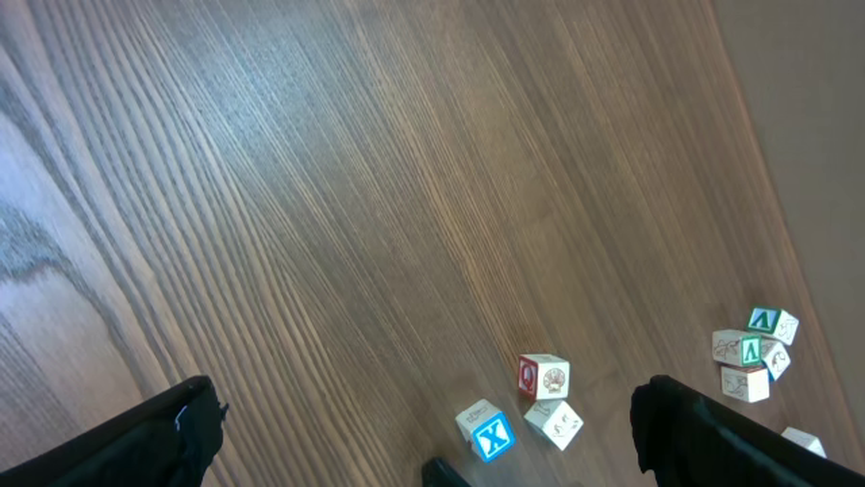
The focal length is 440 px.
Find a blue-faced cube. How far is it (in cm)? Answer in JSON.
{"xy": [481, 421], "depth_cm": 33.5}
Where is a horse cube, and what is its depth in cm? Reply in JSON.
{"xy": [545, 371], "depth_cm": 35.0}
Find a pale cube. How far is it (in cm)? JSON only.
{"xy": [744, 380], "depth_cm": 43.9}
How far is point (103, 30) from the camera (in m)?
0.275
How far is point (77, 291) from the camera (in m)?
0.270
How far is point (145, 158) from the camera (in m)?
0.282
